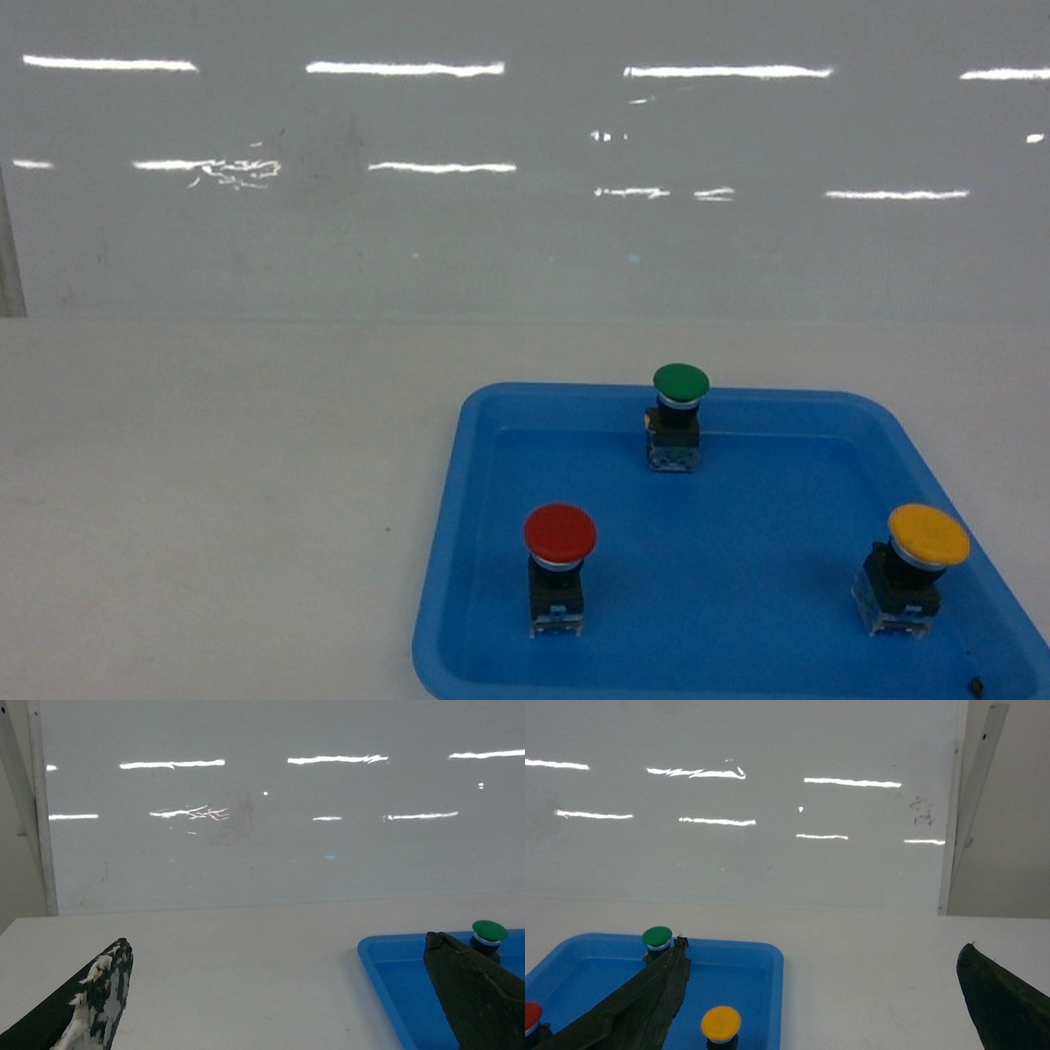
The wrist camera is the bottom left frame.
Find the depth of the green button near (490, 933).
Answer:
around 43.5 cm
hmm, the green button near (490, 933)... left of my hand or right?
Answer:
right
